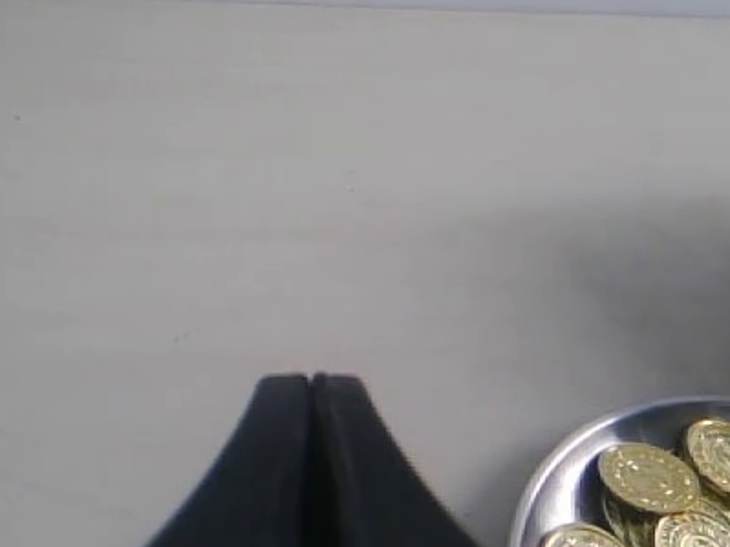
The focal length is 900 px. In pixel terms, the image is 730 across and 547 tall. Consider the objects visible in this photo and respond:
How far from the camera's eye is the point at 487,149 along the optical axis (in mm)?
527

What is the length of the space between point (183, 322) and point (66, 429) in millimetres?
70

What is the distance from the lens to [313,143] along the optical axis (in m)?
0.514

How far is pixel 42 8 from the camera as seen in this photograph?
626 millimetres

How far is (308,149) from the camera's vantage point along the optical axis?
0.509 m

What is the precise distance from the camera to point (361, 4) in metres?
0.677

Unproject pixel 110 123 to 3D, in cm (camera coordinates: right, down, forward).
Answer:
(-14.7, -8.7, 51.0)

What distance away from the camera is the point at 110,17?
2.040 feet

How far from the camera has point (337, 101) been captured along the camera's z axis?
0.555m

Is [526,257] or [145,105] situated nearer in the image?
[526,257]

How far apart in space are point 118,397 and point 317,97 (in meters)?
0.267

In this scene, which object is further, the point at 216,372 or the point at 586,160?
the point at 586,160

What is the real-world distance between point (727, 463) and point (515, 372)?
0.085 meters

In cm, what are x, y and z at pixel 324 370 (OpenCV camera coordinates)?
(-1.7, 4.0, 37.7)

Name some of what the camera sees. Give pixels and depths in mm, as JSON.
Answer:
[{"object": "plate", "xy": [560, 478], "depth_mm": 330}]

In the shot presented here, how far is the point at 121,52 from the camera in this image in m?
0.583

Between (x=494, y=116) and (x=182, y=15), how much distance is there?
24.3 cm

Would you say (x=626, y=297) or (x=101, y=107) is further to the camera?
(x=101, y=107)
